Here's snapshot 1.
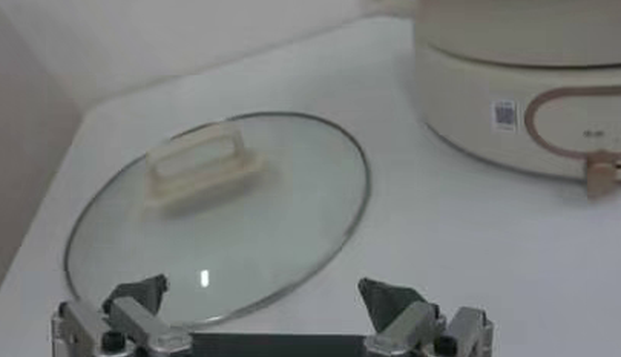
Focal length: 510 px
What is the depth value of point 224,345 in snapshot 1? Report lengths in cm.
~16 cm
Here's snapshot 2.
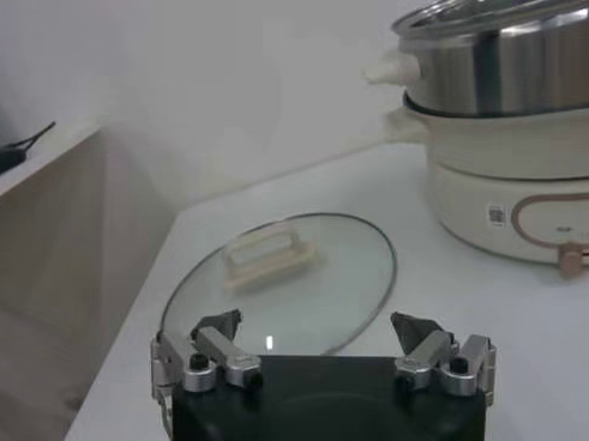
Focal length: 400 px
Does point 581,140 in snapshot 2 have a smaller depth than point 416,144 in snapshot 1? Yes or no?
yes
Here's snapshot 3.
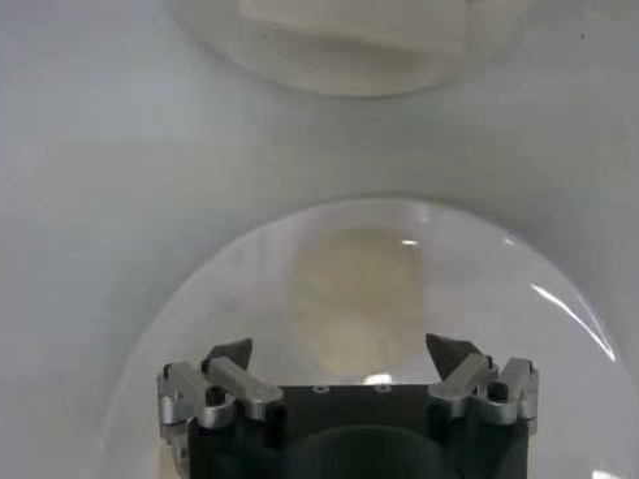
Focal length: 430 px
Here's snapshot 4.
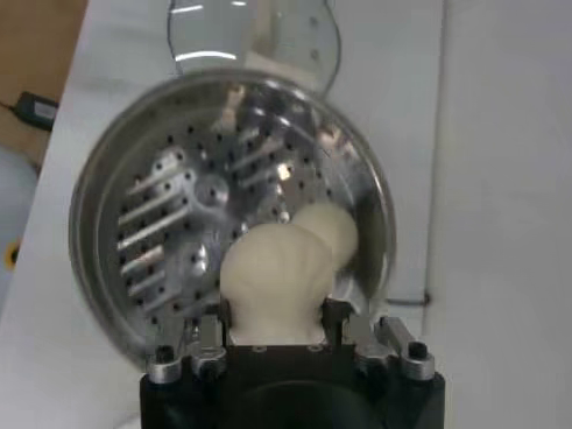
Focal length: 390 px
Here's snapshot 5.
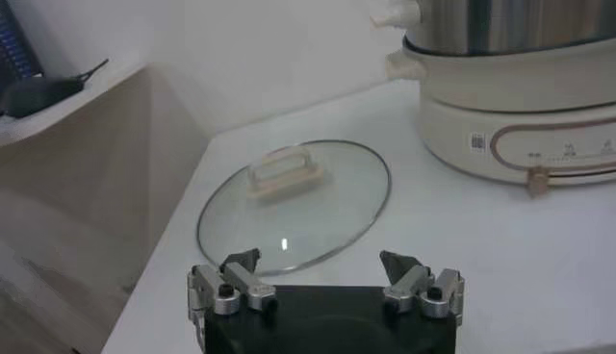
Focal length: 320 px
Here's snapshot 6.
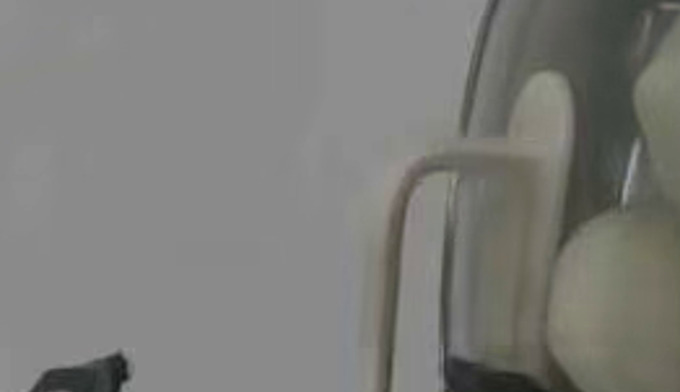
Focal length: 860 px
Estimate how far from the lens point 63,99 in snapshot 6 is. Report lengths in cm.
~49 cm
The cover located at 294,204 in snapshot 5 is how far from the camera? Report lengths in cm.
~43 cm
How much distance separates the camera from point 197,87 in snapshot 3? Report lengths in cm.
~28 cm
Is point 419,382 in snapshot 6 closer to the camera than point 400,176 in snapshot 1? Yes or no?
no
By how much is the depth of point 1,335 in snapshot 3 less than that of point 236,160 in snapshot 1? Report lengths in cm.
17 cm
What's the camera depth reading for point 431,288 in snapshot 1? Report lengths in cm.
~33 cm
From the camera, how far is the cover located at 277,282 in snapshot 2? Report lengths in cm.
~46 cm
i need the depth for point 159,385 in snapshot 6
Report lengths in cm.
~51 cm
